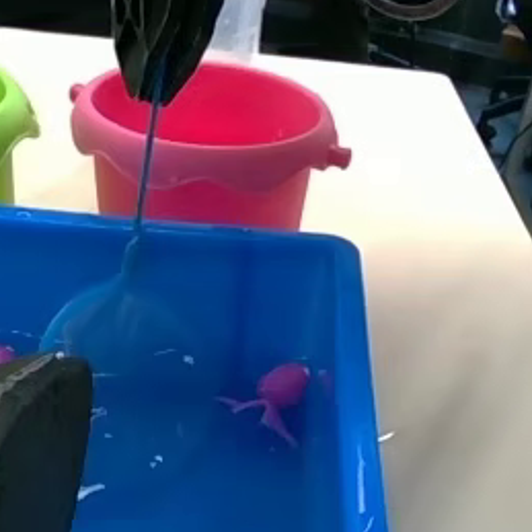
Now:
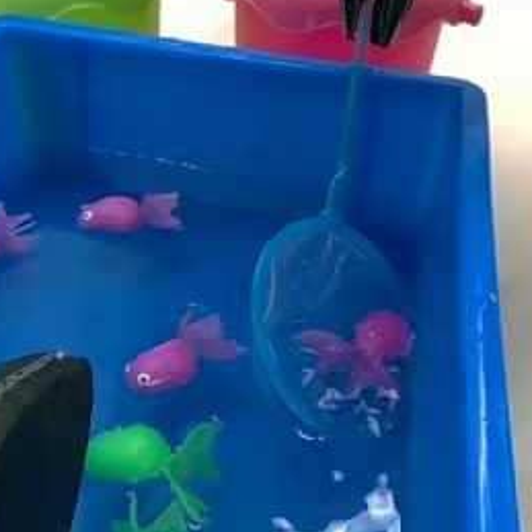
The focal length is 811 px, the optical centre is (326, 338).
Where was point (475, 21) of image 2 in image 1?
[344, 164]
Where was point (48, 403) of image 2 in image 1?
on the gripper
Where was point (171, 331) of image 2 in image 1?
hidden
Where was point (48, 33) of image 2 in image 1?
out of view
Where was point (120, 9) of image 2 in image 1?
out of view
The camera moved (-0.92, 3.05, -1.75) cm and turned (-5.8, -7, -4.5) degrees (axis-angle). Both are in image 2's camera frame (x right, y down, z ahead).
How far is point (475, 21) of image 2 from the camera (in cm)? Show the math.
Same point in image 1: (344, 164)
Lens distortion: small
Without the rotation = (344, 164) rotated by (5.8, 7, 4.5) degrees = (463, 79)
Parallax in y = 79 - 21 = 58 px
Pixels from centre = 79 - 338 = -259 px
Depth = (focal length × move down - pixels from centre × move ahead) / parallax = (811 × 3.05 - (-259) × (-1.75)) / 58 = (2473.55 - 453.25) / 58 = 2020.3 / 58 = 34.8 cm
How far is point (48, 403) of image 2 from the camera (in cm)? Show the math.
Same point in image 1: it moves with the camera, so can't triangulate
Depth by eye ≈ 8.3 cm
